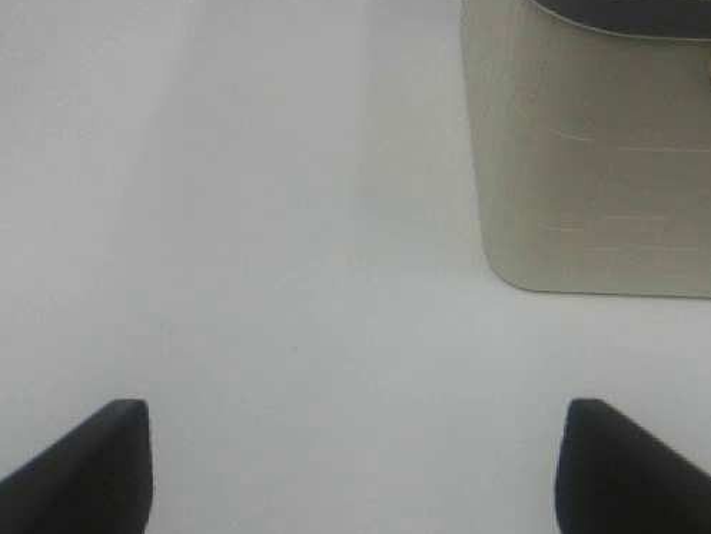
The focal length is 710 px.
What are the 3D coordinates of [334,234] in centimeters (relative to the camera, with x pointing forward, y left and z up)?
(48.0, 1.4, 2.2)

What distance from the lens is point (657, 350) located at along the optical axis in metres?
0.42

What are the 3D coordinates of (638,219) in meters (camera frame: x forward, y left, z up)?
(0.388, -0.153, 0.025)

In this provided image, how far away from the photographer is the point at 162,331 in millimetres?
427

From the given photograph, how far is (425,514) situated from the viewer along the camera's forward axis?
1.172 feet

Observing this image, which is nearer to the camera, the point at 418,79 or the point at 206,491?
the point at 206,491

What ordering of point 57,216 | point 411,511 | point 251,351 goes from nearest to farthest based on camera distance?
1. point 411,511
2. point 251,351
3. point 57,216

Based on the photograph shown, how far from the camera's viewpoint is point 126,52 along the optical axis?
0.61 meters

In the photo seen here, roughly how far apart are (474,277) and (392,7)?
32.7 centimetres

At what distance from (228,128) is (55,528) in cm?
49.0

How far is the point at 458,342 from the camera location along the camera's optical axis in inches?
16.72

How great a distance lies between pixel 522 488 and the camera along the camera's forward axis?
0.37 meters

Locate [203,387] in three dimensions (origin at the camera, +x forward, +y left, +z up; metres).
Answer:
(0.403, 0.085, -0.068)

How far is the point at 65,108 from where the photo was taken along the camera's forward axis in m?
0.56

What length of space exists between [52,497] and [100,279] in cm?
38.7

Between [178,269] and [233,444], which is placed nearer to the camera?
[233,444]

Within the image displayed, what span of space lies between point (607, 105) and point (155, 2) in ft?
1.59

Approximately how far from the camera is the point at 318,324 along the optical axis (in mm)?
432

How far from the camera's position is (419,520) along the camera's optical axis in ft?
1.17

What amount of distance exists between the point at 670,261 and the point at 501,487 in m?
0.17

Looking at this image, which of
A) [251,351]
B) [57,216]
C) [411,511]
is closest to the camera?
[411,511]

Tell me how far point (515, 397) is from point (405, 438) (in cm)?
6.8

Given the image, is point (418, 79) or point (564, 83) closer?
point (564, 83)
